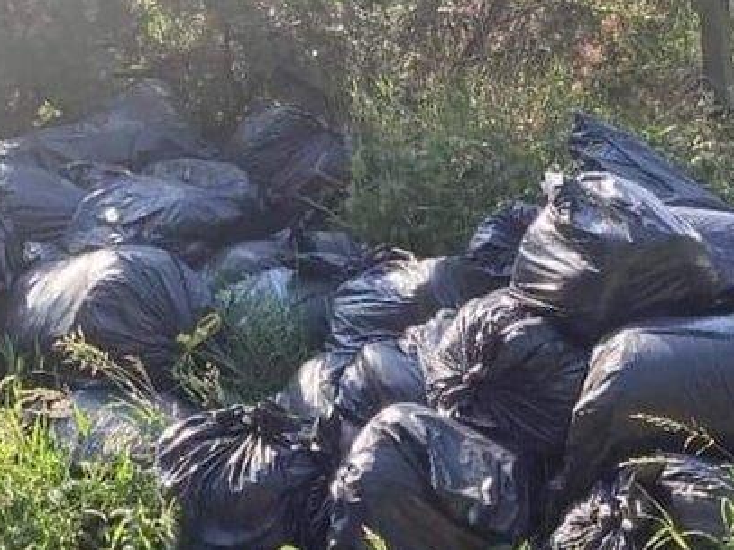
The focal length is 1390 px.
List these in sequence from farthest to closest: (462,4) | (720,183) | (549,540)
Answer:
(462,4) → (720,183) → (549,540)

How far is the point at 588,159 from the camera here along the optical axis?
13.2 ft

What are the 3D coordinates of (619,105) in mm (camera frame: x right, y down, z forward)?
(945, -630, 5213)

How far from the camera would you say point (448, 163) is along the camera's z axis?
14.7 feet

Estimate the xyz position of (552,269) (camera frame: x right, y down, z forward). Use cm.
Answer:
(43, -1, 321)

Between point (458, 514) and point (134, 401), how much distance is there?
106cm

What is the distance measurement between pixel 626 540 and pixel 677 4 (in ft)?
10.8

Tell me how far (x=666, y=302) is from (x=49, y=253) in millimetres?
2082

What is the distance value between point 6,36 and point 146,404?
7.76 ft

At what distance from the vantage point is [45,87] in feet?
18.1

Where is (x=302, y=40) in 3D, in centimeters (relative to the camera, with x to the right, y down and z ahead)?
(-25, -90, 552)

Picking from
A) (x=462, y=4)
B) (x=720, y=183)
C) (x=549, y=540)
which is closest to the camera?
(x=549, y=540)

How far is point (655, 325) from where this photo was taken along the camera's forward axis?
121 inches

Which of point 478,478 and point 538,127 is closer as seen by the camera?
point 478,478

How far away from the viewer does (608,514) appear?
285 centimetres

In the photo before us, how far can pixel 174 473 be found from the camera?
126 inches

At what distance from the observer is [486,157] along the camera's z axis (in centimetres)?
448

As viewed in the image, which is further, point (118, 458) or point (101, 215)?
point (101, 215)

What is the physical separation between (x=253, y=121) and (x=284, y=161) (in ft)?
0.90

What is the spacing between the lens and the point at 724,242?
140 inches

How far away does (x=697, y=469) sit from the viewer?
2.80 m

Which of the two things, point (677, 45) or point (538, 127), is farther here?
point (677, 45)

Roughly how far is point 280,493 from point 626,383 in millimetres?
825
